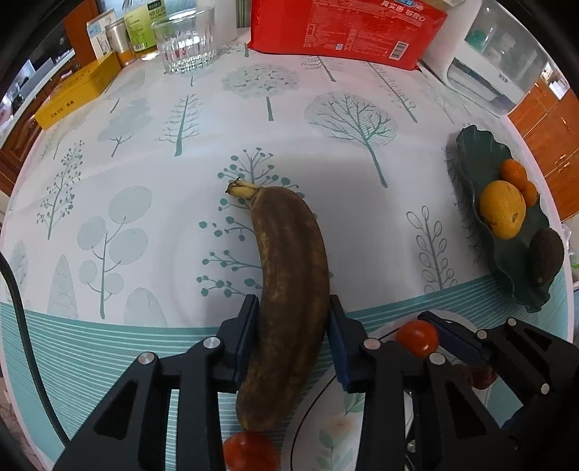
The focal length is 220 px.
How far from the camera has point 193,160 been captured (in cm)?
15.6

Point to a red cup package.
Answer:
[347,28]

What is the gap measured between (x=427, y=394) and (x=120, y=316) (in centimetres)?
17.6

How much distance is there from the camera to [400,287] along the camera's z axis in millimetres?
139

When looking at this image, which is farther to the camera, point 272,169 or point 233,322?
point 272,169

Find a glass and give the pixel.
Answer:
(184, 39)

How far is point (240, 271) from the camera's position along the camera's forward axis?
5.29 inches

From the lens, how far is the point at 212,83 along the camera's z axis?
192 mm

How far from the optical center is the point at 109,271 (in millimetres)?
125

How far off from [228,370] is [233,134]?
17.1cm

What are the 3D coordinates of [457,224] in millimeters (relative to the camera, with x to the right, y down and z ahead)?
(155, -19, 160)

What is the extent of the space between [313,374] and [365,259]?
0.267 ft

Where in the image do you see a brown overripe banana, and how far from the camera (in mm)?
(289, 290), 101 mm

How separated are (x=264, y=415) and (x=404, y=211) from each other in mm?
167

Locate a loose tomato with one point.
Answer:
[250,450]

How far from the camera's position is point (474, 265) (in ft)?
0.49

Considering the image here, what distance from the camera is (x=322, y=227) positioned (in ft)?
0.48

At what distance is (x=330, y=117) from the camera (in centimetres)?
18.2

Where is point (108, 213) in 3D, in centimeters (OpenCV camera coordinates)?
(-14.7, -2.6, 13.7)

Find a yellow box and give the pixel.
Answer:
(77, 88)

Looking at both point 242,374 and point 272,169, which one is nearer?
point 242,374

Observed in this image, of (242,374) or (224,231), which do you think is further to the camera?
(224,231)
